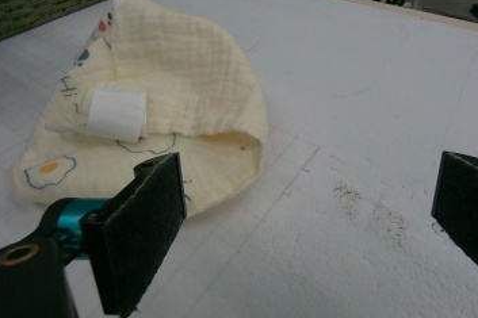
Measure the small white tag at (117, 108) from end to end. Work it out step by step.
Actual span: about 3.0 cm
Edges: (115, 139), (119, 91)
Span in the image = sqrt((119 - 115)^2 + (139 - 91)^2) = 48 px
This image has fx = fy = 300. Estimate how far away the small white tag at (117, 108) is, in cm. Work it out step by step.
Distance = focal length * actual span / span in the image = 300 * 3.0 / 48 = 18.8 cm
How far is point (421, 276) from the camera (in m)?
0.15
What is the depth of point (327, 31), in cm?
33.9
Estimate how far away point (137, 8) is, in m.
0.20
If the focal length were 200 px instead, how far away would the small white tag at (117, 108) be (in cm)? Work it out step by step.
Distance = focal length * actual span / span in the image = 200 * 3.0 / 48 = 12.5 cm
